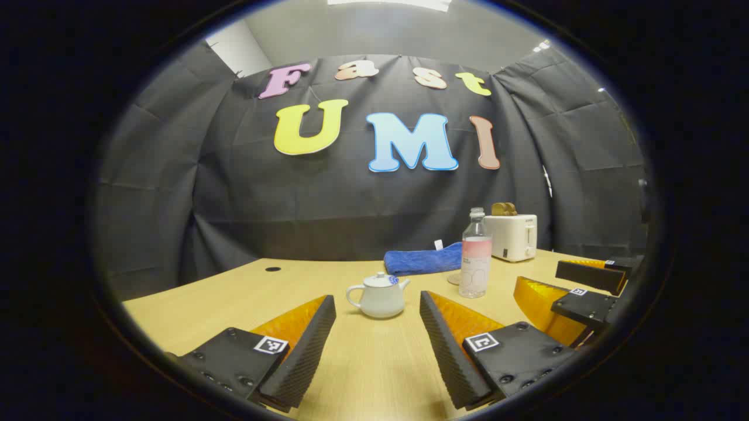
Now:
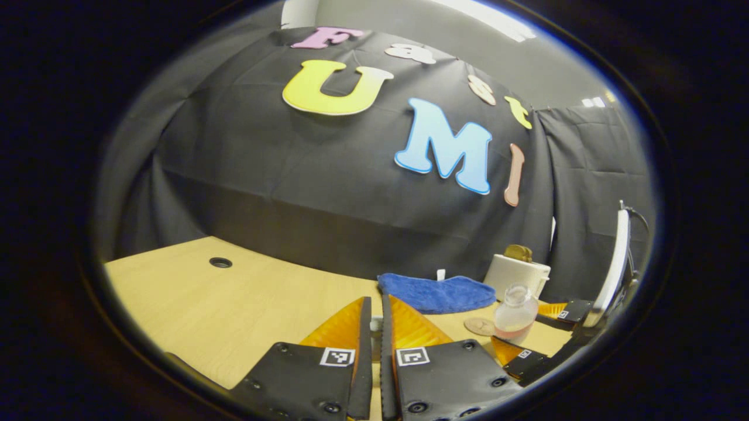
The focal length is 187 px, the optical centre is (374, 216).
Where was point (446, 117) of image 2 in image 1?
[400, 119]
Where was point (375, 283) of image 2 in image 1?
[383, 261]
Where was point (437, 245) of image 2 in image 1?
[427, 221]
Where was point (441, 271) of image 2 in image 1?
[438, 241]
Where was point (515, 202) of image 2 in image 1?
[495, 165]
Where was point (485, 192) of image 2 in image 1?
[455, 166]
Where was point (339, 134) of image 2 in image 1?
[325, 163]
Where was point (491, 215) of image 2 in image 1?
[470, 183]
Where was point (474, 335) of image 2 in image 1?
[454, 283]
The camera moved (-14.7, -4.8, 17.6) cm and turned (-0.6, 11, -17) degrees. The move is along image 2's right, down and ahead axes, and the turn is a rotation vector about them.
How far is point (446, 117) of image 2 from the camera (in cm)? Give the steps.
In image 1: (400, 119)
Lens distortion: too large to triangulate
Estimated depth ~ 55.9 cm
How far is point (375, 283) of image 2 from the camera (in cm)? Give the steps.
In image 1: (383, 261)
Lens distortion: too large to triangulate
Estimated depth ~ 50.9 cm
